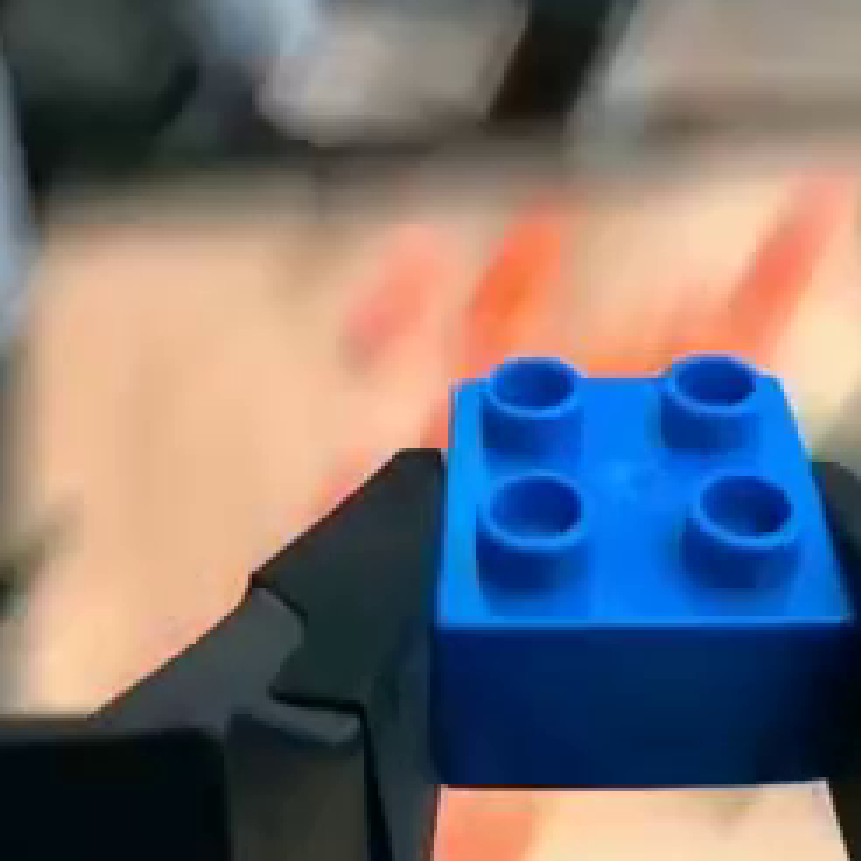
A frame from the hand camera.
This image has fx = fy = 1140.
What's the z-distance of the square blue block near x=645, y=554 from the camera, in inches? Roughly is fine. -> About 3in.
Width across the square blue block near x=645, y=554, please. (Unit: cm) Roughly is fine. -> Somewhere near 3cm.
